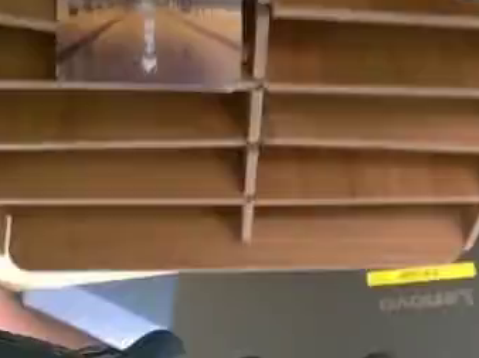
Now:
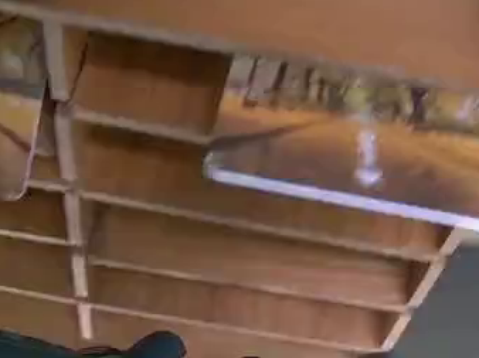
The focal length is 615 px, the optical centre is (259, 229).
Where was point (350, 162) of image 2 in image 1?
out of view
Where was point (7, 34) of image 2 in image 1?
out of view
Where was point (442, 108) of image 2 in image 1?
out of view
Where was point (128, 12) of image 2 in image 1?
out of view
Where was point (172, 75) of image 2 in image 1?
out of view
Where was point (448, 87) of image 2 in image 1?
out of view
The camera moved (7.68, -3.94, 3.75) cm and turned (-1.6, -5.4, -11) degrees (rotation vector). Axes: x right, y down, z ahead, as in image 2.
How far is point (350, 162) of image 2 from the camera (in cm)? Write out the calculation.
Same point in image 1: out of view, so can't triangulate
Estimated depth ≈ 10.3 cm
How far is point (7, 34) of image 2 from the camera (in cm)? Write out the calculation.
Same point in image 1: out of view, so can't triangulate
Estimated depth ≈ 14.2 cm
